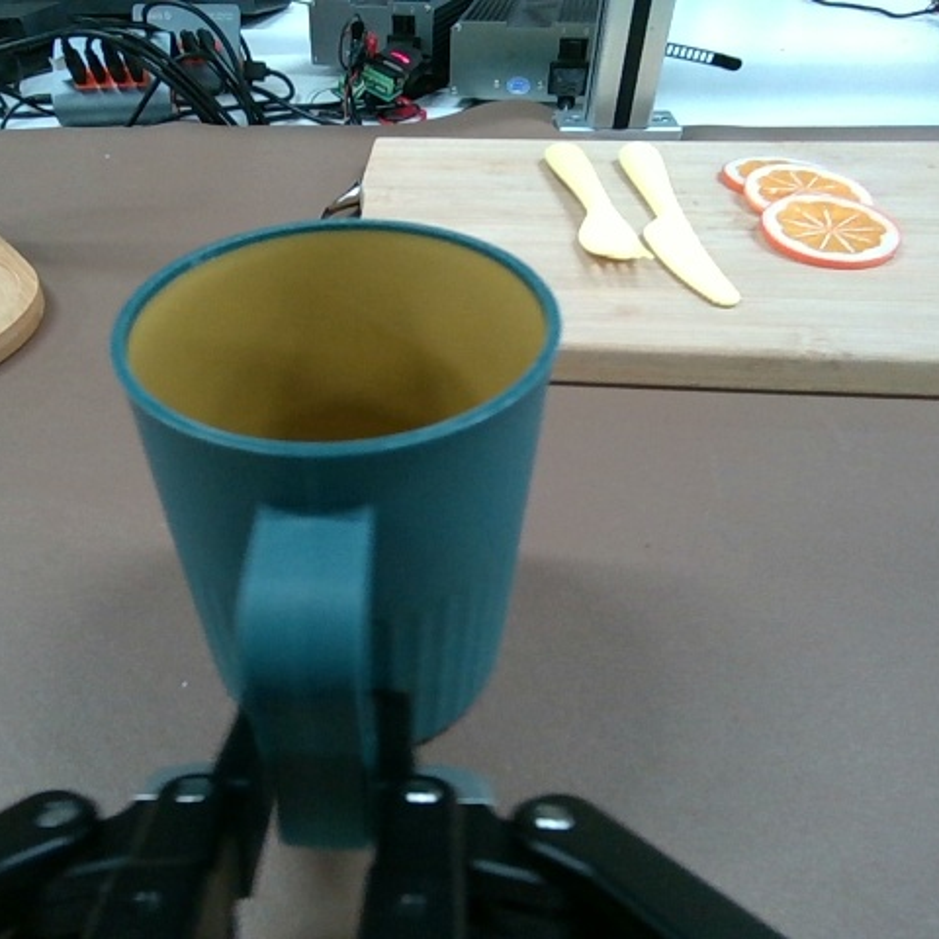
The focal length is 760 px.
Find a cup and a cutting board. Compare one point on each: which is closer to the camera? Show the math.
Cup: at (335, 380), depth ~ 18.7 cm
Cutting board: at (900, 327), depth ~ 28.4 cm
Comparison: 18.7 < 28.4
Closer: cup
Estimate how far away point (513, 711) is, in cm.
18.6
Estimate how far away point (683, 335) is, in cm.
28.4
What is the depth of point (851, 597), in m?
0.208
